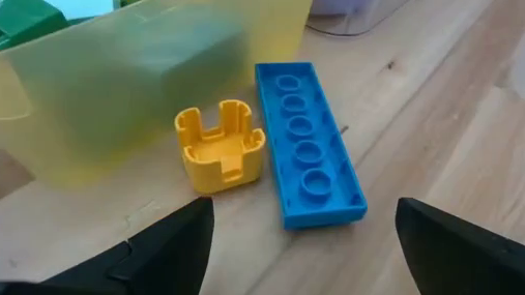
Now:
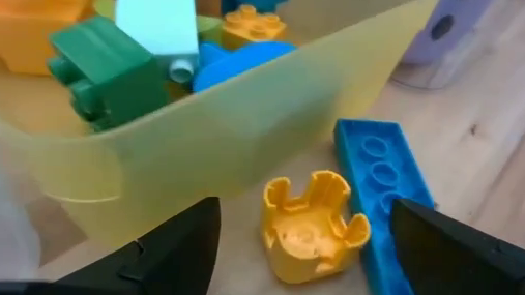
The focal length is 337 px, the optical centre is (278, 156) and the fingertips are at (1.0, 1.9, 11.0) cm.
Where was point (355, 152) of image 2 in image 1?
[269, 89]
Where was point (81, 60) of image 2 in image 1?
out of view
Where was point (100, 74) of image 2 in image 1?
[14, 28]
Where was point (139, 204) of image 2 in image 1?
[55, 126]
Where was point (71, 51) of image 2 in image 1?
out of view
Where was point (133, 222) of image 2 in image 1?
[58, 149]
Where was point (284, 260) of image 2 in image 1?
[194, 171]
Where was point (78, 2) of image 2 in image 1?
out of view
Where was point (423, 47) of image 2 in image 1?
out of view
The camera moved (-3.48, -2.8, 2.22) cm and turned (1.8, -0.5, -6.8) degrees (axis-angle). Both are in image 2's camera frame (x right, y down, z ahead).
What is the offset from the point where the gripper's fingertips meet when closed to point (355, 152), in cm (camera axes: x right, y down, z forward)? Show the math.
Same point in image 1: (269, 89)
Lens distortion: small
Without the rotation = (269, 89) rotated by (-1.8, 0.5, 6.8) degrees = (279, 100)
Disparity in x = 279 - 355 = -76 px
Pixels from centre = 279 - 278 = 1 px
Depth = (focal length · move right - pixels from centre · move ahead) / disparity = (337 · (-3.48) - 1 · 2.22) / (-76) = (-1172.76 - 2.22) / (-76) = -1174.98 / (-76) = 15.5 cm
Right of the camera = (x - centre x) · depth / focal length = (355 - 278) · 15.5 / 337 = 3.5 cm
Down from the camera = (y - centre y) · depth / focal length = (152 - 156) · 15.5 / 337 = -0.2 cm
Offset = (right, down, depth) - fingertips = (3.5, -0.2, 15.5) - (1.0, 1.9, 11.0) = (2.5, -2.1, 4.5) cm
Between the fingers? no
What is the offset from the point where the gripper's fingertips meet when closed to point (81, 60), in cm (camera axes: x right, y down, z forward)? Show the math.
Same point in image 1: out of view, so can't triangulate
Depth ≈ 10.0 cm
Right of the camera = (x - centre x) · depth / focal length = (81 - 278) · 10.0 / 337 = -5.8 cm
Down from the camera = (y - centre y) · depth / focal length = (60 - 156) · 10.0 / 337 = -2.8 cm
Offset = (right, down, depth) - fingertips = (-5.8, -2.8, 10.0) - (1.0, 1.9, 11.0) = (-6.8, -4.7, -1.0) cm
Between the fingers? no
